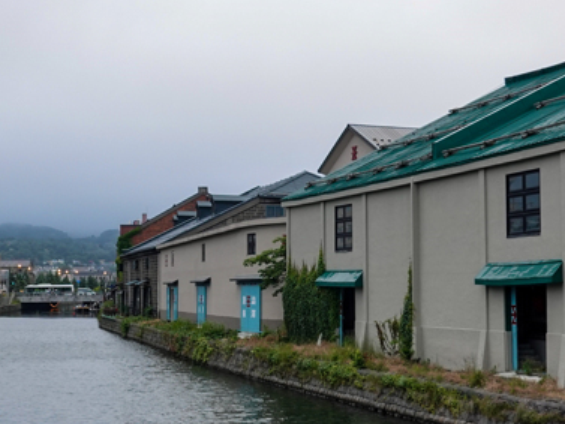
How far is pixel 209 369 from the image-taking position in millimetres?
42410

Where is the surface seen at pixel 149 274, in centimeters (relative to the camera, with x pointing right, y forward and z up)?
(-1069, 7546, -509)

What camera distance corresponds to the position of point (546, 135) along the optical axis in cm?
2493

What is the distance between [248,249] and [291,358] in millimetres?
15238

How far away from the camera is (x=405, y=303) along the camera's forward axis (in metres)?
30.8

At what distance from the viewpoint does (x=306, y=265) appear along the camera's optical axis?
37934 millimetres

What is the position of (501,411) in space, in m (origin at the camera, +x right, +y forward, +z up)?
(5.10, 21.88, -4.66)

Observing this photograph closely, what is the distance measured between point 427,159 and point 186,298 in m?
32.8

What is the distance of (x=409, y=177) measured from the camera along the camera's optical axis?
30680mm

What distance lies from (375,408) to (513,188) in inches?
287

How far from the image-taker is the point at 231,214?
57028 mm

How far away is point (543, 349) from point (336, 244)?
37.4 feet

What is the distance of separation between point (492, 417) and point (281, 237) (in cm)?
2062

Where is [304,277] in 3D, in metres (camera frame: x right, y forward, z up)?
(0.89, 37.77, -2.67)

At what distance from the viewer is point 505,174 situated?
86.4 ft

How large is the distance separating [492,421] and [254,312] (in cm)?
2443

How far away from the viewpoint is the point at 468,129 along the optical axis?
97.6ft

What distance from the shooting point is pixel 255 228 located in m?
47.6
